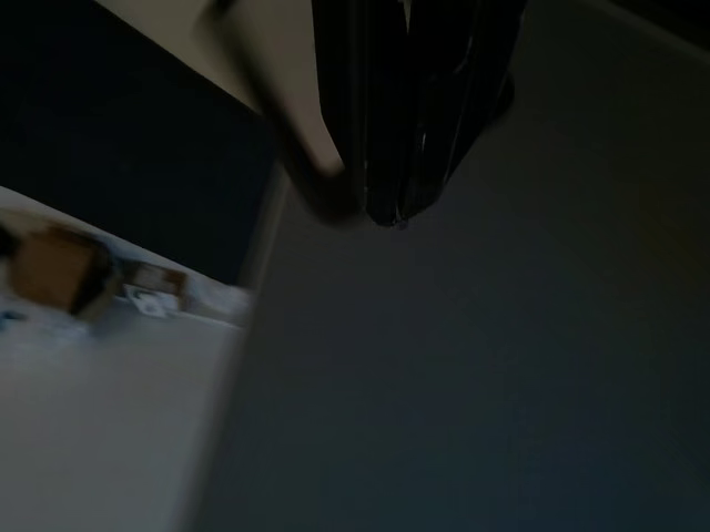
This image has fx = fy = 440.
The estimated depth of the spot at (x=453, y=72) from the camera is 64 millimetres.
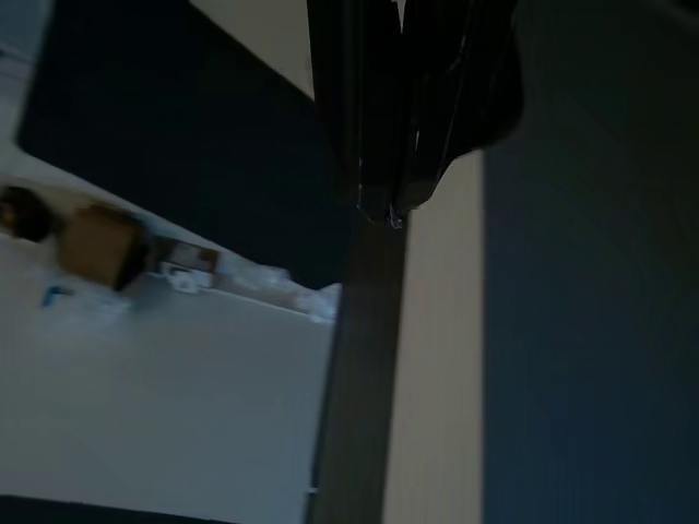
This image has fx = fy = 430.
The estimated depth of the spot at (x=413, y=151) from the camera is 74 millimetres.
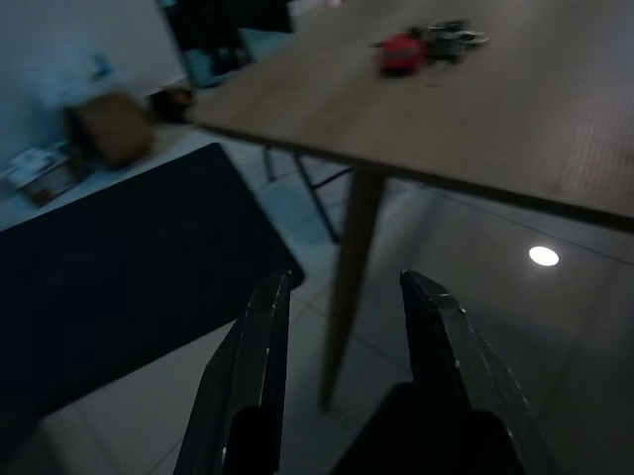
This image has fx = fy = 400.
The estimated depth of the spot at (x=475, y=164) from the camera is 224 millimetres.
